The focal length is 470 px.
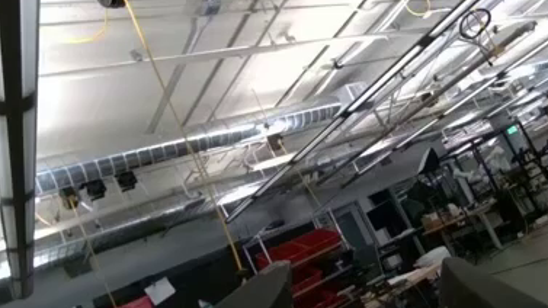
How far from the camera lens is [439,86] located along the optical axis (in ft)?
16.781

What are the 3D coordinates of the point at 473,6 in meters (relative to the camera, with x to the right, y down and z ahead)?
(1.642, -1.213, 3.849)

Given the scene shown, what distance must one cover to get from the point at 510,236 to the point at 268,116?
314.9 cm

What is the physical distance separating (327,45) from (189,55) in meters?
1.329

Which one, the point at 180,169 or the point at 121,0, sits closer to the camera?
the point at 121,0

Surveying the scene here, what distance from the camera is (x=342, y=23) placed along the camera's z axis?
4.013 meters

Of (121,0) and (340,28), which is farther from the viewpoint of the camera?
(340,28)

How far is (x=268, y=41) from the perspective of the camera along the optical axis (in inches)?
148.58

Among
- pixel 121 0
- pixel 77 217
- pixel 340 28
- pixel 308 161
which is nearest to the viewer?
pixel 121 0

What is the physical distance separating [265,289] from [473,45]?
5.410 meters

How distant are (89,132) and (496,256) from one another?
428.6cm

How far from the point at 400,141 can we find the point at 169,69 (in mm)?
2787

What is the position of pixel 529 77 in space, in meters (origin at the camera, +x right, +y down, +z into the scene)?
(2.838, -0.851, 5.065)

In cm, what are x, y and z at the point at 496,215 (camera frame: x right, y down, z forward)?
(258.1, 71.0, 521.5)

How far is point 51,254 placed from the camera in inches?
177.05

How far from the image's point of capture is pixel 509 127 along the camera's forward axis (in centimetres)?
508.1

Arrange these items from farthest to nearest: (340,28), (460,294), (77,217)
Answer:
(77,217) > (340,28) > (460,294)

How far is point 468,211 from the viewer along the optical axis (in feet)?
16.696

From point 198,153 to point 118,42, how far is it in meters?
1.510

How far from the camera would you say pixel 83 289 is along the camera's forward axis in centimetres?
465.3

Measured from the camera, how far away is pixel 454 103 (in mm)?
5165

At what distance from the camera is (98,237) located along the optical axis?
15.150 feet

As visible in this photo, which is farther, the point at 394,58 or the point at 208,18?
the point at 394,58
